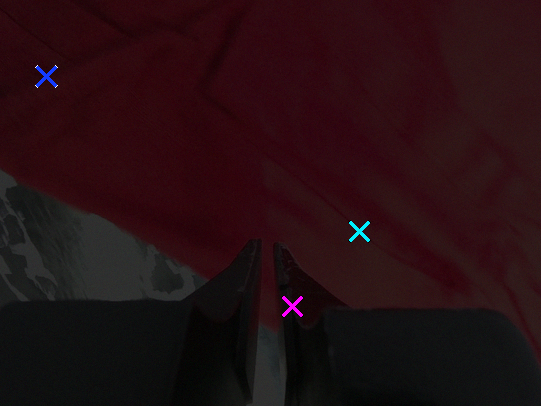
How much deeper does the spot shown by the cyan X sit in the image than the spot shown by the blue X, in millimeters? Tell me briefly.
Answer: 59 millimetres, approximately.
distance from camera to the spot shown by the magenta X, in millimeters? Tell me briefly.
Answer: I'd estimate 79 millimetres.
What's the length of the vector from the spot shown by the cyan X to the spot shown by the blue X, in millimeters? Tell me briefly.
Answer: Straight line: 155 millimetres.
